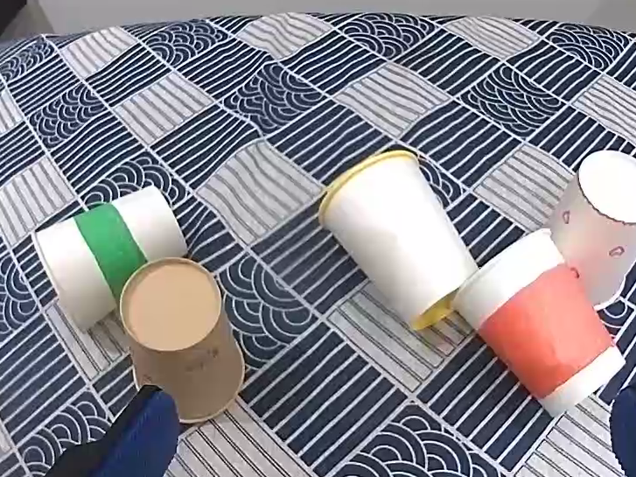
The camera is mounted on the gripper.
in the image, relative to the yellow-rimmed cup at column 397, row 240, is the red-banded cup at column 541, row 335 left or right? right
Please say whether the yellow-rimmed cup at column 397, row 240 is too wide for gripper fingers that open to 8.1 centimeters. Nope.
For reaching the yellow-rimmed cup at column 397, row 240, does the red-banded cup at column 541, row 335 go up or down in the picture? up
